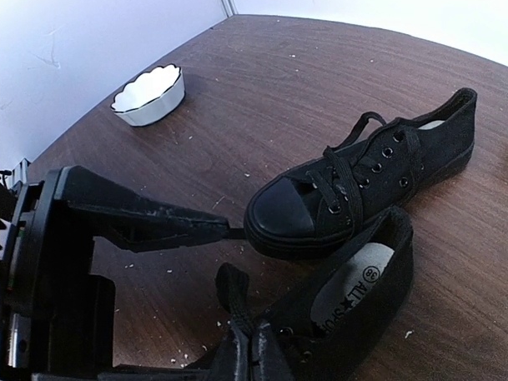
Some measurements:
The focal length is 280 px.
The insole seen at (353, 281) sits 10 centimetres from the gripper's fingertips.
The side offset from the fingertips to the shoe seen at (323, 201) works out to 6 centimetres right.
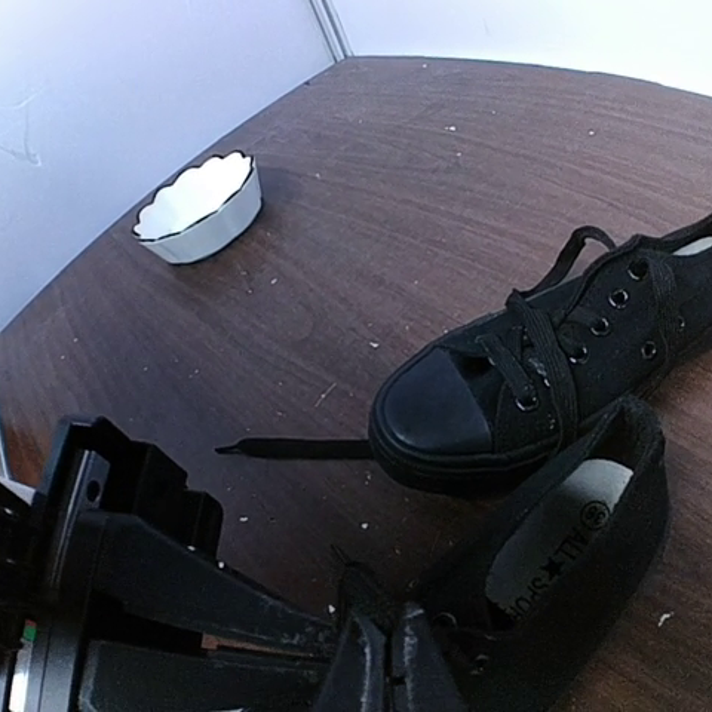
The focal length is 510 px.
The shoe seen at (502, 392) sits 13 centimetres from the gripper's fingertips.
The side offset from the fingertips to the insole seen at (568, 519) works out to 8 centimetres right.
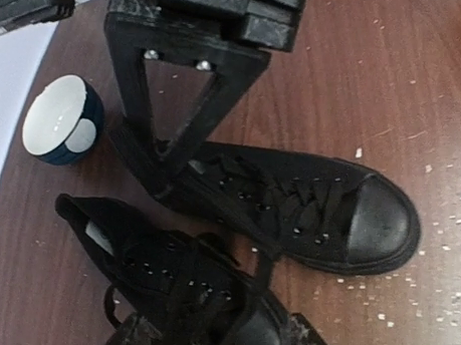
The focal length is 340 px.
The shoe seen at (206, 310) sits 15 centimetres from the gripper's fingertips.
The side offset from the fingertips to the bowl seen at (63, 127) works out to 17 centimetres left.
